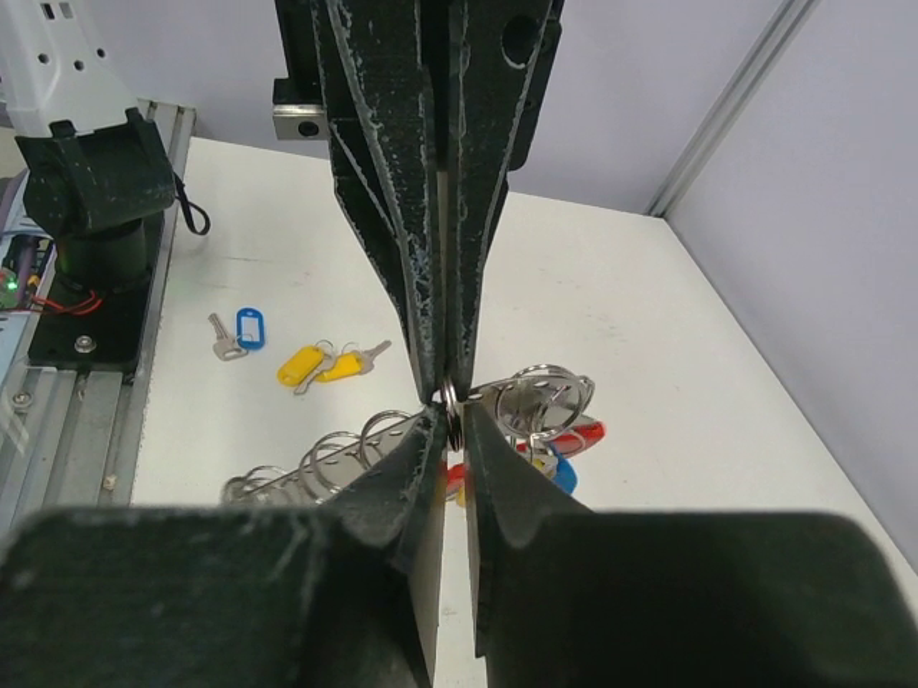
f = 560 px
Relative to the end effector, the yellow-tagged key at x=304, y=361 falls on the left.
Relative to my fingers, the blue tag at x=250, y=321 is on my left.
Along where the gripper points, the separation between its tips and the blue tag at x=250, y=321 is 24 centimetres.
